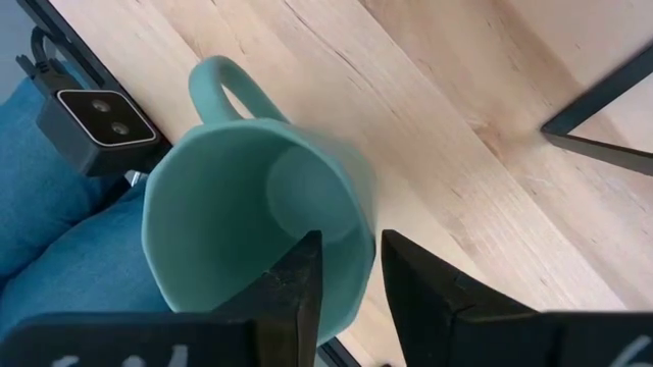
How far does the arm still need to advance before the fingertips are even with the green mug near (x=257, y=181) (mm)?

Around 77 mm forward.

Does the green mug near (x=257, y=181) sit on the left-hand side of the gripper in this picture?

yes

